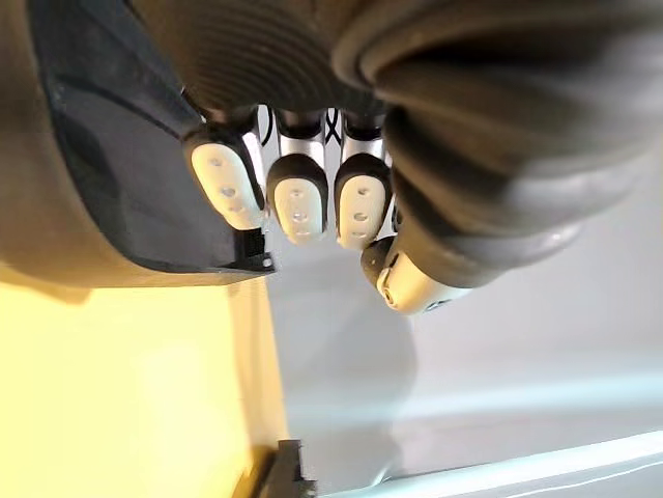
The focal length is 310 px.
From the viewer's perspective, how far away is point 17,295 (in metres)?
0.09

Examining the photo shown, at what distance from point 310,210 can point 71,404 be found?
4.03 inches

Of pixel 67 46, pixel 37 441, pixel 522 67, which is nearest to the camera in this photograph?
pixel 522 67

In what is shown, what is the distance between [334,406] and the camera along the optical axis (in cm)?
74.8

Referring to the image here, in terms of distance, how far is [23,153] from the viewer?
8.7 cm

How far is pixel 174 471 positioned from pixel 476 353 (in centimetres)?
75.7

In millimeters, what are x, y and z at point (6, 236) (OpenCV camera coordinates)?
(-103, -7, 96)

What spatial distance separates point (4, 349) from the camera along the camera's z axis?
0.282ft

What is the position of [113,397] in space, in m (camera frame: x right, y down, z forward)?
(-0.089, 0.054, 0.122)

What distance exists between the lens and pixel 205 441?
0.613 ft

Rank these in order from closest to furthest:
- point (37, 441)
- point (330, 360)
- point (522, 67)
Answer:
point (522, 67), point (37, 441), point (330, 360)

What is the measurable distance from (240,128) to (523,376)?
35.66 inches

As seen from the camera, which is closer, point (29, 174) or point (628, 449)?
point (29, 174)

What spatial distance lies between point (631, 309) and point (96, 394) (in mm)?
1082

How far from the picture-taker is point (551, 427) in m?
0.79

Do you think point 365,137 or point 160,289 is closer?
point 365,137

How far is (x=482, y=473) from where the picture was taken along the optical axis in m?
0.76

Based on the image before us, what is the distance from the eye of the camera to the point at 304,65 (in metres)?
0.06

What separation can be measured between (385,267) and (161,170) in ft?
0.62

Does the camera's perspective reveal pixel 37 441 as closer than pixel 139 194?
Yes

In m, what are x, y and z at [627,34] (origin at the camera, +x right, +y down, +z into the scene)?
(0.034, -0.027, 0.037)

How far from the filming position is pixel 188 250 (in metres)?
0.21

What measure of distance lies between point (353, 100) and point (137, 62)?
0.731 ft
